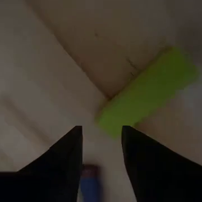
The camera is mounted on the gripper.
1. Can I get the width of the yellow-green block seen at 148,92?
2.6 cm or so.
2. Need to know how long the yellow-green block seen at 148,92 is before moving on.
Somewhere around 7.7 cm.
